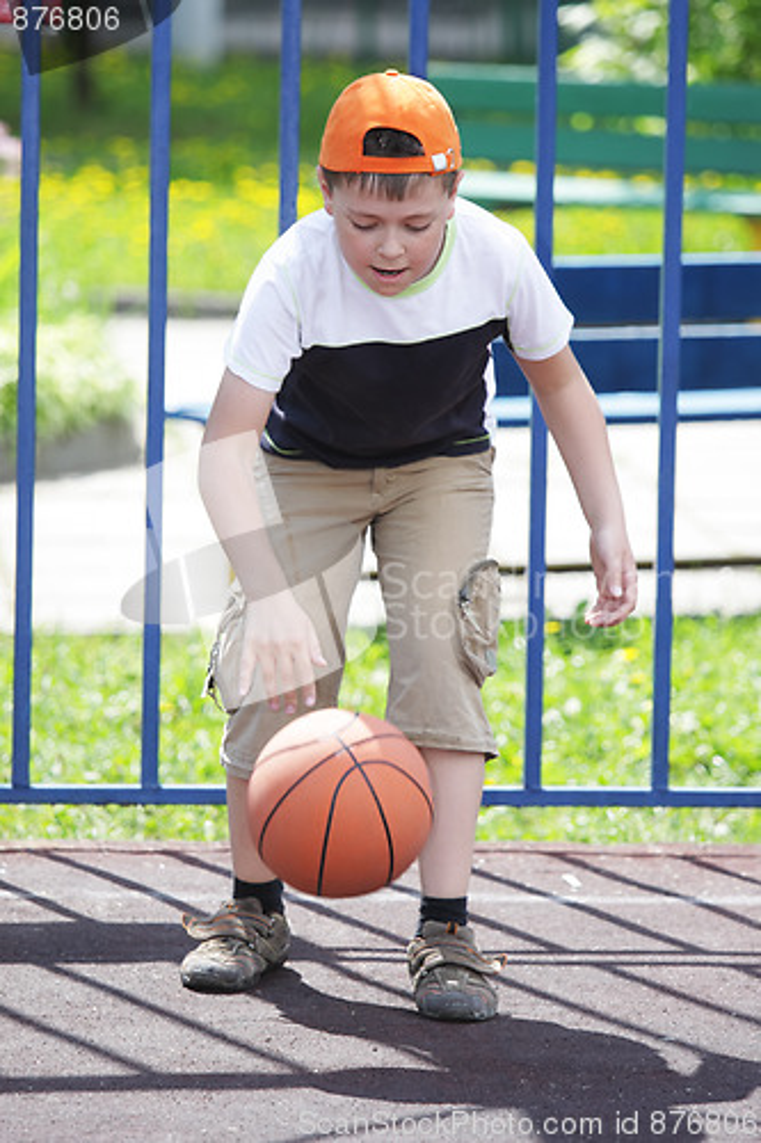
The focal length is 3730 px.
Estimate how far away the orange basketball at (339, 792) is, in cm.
591.6
